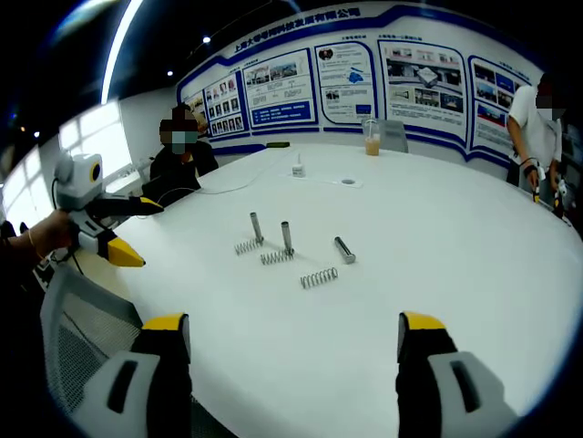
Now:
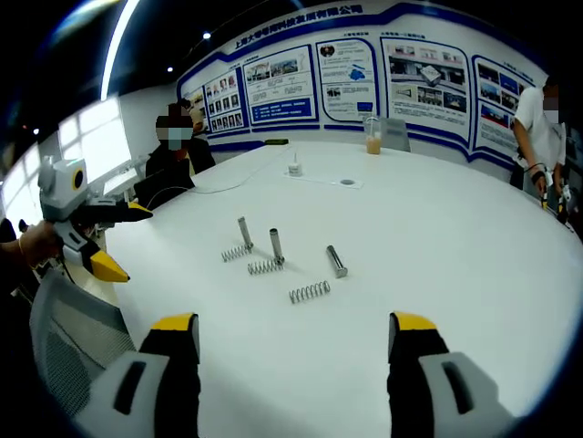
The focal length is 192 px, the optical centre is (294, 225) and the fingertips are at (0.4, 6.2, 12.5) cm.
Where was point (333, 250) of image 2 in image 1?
[340, 240]
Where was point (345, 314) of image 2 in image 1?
[353, 296]
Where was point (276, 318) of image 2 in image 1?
[289, 302]
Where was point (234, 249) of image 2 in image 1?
[246, 242]
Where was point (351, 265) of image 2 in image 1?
[358, 252]
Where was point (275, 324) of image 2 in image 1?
[288, 307]
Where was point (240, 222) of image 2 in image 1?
[251, 216]
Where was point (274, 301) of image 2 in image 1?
[285, 288]
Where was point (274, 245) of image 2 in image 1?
[285, 237]
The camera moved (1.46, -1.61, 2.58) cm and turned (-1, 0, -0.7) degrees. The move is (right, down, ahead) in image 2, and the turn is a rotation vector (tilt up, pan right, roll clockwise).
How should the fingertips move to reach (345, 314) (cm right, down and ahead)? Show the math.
Match in image 1: (353, 296)
Lens distortion: too large to triangulate
Depth by eye ~ 20.5 cm
Right of the camera ~ 6.0 cm
Down from the camera ~ 10.5 cm
Offset = (right, down, depth) - fingertips = (6.0, 10.5, 20.5) - (0.4, 6.2, 12.5) = (5.6, 4.3, 8.0) cm
If I closed now, would that point be between the fingertips? no
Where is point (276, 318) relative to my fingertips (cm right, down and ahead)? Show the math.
Match in image 1: (289, 302)
Lens distortion: too large to triangulate
Depth by eye ~ 21.0 cm
Right of the camera ~ -2.2 cm
Down from the camera ~ 11.2 cm
Offset = (right, down, depth) - fingertips = (-2.2, 11.2, 21.0) - (0.4, 6.2, 12.5) = (-2.6, 5.0, 8.5) cm
If I closed now, would that point be between the fingertips? no
